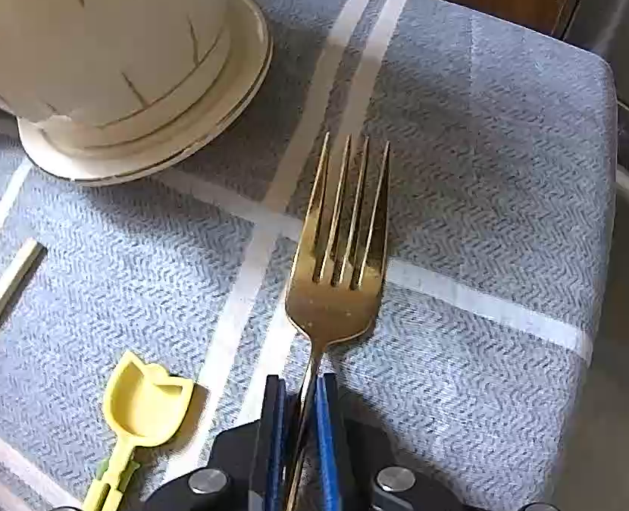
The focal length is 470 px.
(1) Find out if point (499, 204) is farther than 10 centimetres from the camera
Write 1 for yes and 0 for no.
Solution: 1
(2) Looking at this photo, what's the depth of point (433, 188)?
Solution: Roughly 14.6 centimetres.
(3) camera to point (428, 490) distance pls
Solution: Roughly 7.4 centimetres.
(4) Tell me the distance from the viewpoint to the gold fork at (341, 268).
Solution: Roughly 13.5 centimetres.
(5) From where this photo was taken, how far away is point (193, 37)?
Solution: Roughly 11.6 centimetres.
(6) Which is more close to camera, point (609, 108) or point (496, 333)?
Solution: Point (496, 333).
